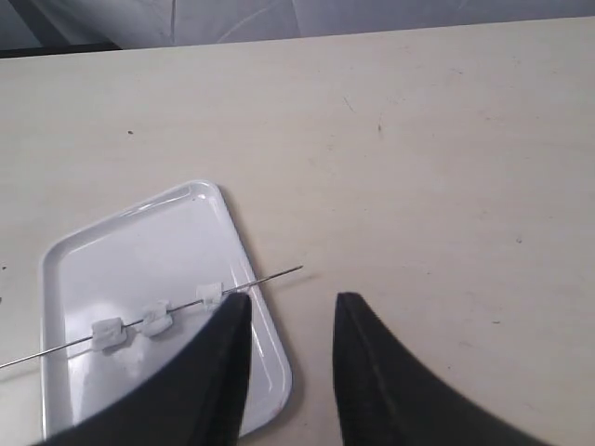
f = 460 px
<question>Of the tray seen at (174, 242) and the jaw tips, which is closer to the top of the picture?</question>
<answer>the tray seen at (174, 242)</answer>
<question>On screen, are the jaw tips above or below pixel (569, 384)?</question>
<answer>above</answer>
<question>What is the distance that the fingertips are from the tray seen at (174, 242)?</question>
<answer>~365 millimetres</answer>
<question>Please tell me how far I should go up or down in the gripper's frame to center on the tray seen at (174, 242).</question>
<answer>down by 126 millimetres</answer>
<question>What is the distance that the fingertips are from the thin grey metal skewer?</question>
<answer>~301 millimetres</answer>
